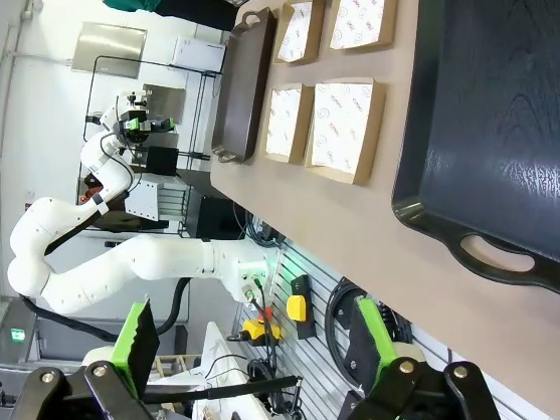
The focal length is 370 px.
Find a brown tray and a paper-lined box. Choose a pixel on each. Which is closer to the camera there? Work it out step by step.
Brown tray: at (248, 53), depth ≈ 92.8 cm
Paper-lined box: at (289, 111), depth ≈ 67.6 cm
Comparison: 67.6 < 92.8
Answer: paper-lined box
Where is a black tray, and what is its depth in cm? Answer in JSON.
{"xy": [481, 173], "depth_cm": 31.0}
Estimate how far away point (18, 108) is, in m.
3.46
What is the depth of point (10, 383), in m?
2.65
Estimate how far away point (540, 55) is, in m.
0.24
